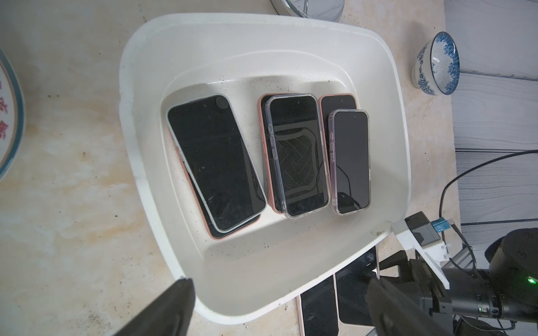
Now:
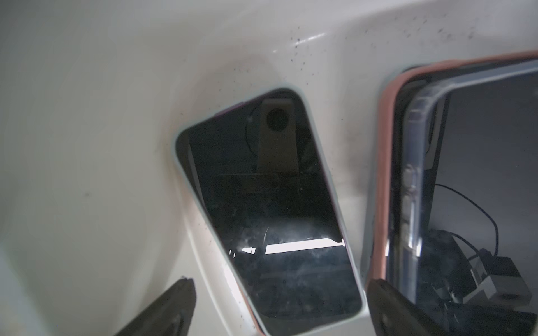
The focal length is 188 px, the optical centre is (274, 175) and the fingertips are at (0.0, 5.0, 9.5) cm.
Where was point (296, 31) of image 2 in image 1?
[221, 77]
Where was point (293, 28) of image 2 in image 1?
[220, 75]
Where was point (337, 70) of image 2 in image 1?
[241, 94]
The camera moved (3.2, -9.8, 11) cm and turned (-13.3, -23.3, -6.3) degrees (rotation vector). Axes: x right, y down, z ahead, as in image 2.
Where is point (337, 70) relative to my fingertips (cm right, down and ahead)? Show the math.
Match in image 1: (241, 94)
Lens distortion: small, but non-square pixels can throw off triangulation
Depth by eye ~ 10.3 cm
Right of the camera ~ 3.5 cm
Down from the camera ~ -5.4 cm
From the fingertips = (right, down, depth) - fingertips = (3.5, -5.4, 10.3) - (0.0, 5.0, 9.5) = (3.5, -10.4, 0.8) cm
Would closing now pinch that exact spot? no
